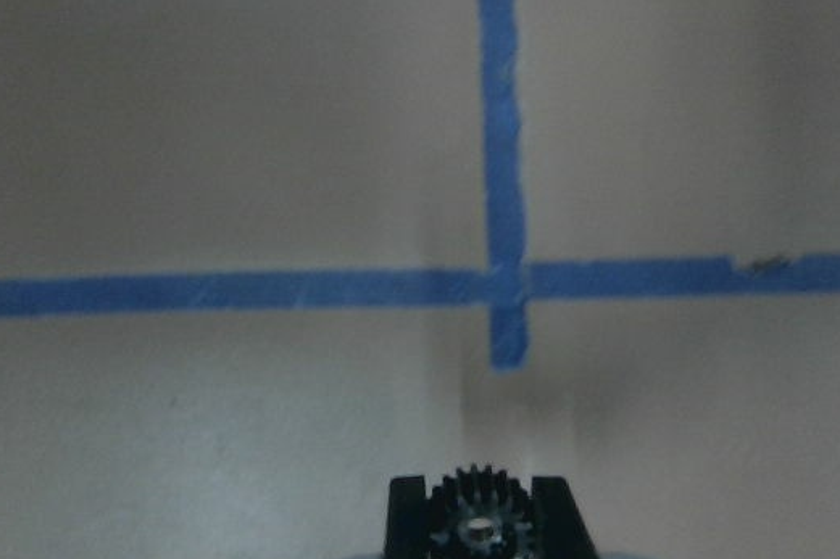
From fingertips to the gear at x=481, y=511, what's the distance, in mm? About 14 millimetres from the gear at x=481, y=511.
